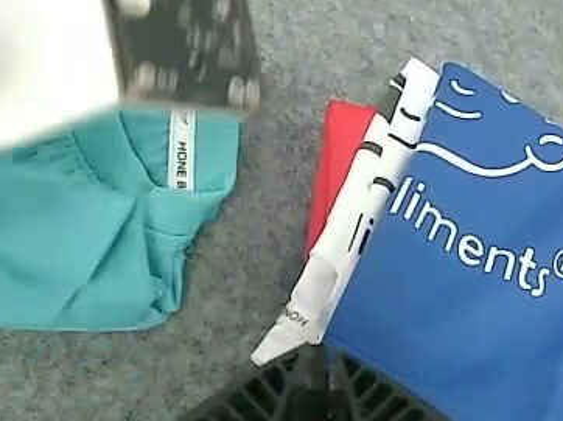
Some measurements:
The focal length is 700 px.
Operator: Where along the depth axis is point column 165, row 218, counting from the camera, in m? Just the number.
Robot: 0.278
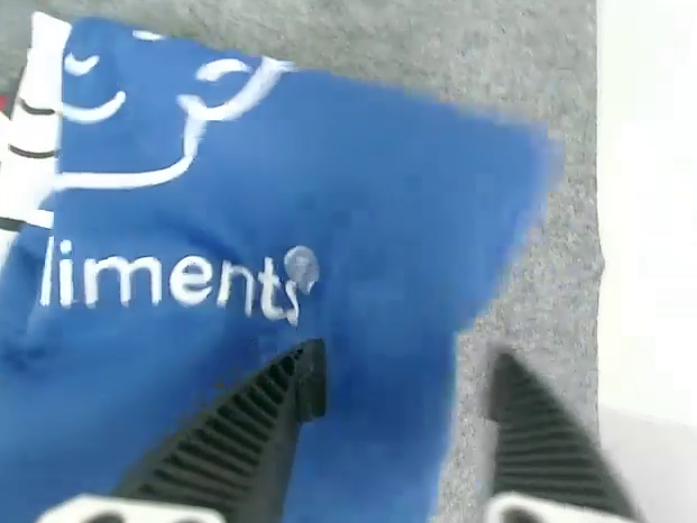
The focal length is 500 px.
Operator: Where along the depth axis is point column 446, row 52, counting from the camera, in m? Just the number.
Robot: 0.295
